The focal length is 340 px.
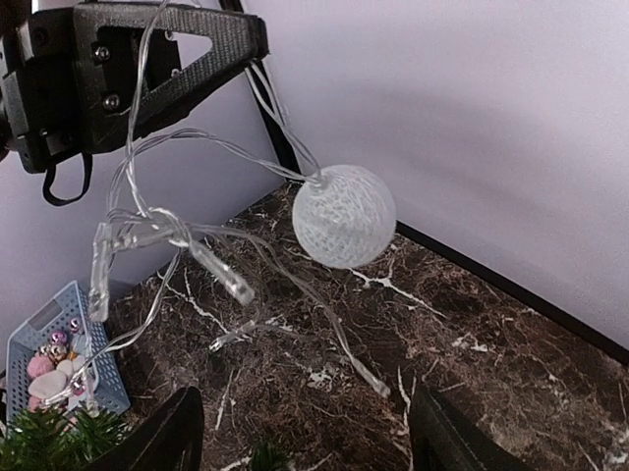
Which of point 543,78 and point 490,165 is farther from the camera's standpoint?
point 490,165

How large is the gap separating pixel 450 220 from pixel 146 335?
0.51 m

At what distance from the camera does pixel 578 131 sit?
0.754 ft

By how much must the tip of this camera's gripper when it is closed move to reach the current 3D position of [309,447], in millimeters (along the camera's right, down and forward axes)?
(4, 176, 220)

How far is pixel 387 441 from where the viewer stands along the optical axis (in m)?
0.30

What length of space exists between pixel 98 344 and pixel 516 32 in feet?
2.17

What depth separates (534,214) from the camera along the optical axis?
1.064 feet

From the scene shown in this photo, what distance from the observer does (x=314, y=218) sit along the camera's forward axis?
0.15 m

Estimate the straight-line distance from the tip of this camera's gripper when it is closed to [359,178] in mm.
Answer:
98

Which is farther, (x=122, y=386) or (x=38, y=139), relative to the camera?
(x=122, y=386)

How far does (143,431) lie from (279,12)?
582 millimetres

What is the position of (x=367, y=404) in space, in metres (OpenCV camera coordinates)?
(0.068, 0.185, 0.334)

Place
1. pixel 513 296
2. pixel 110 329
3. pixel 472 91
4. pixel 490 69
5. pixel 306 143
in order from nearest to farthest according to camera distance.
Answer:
pixel 490 69, pixel 472 91, pixel 513 296, pixel 110 329, pixel 306 143

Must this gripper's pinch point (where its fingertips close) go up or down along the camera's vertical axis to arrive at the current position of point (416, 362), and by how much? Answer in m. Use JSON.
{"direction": "down", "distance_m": 0.093}

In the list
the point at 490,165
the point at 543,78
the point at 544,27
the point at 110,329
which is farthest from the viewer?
the point at 110,329

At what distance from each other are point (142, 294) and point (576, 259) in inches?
27.08

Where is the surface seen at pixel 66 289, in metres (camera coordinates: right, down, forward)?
(-0.456, 0.102, 0.526)

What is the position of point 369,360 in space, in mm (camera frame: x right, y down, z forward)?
(75, 147, 374)

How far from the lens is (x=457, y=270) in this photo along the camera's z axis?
43.3cm

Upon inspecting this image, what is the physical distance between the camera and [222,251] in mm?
610

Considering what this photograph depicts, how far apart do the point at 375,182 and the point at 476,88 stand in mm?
249

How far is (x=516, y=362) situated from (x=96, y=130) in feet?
1.38

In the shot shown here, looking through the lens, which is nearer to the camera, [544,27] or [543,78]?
[544,27]

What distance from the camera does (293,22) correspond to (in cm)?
46.2

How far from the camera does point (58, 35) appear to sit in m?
0.09

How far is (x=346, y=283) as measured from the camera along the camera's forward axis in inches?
18.71

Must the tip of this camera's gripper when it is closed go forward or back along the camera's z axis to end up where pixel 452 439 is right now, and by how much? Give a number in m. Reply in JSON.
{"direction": "back", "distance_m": 0.030}
